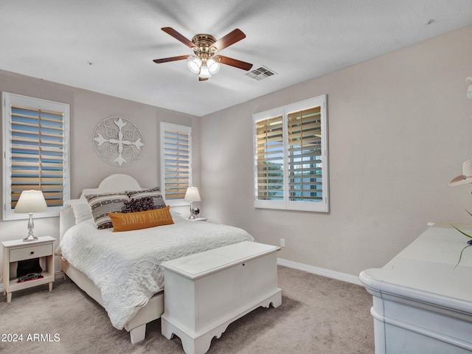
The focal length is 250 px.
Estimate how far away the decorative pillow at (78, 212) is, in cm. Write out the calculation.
Opposite edges: (75, 199), (82, 222)
True span ≈ 30.4 cm
Span in the image = √((82 - 75)² + (222 - 199)²) = 24 px
Depth = focal length × true span / span in the image = 250 × 30.4 / 24 = 316.7 cm
